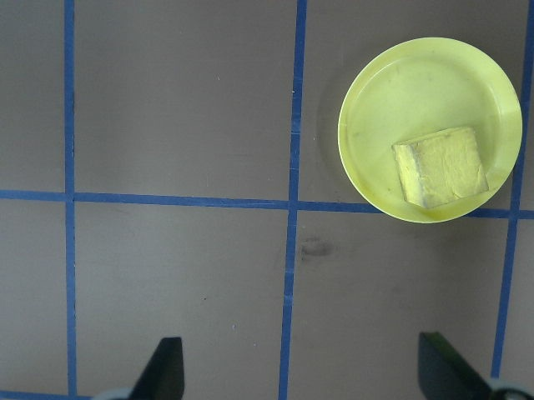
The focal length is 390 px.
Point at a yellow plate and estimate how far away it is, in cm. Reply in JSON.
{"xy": [429, 85], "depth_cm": 39.7}
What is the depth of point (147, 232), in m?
0.42
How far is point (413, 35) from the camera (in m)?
0.40
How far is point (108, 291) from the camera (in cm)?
43.1
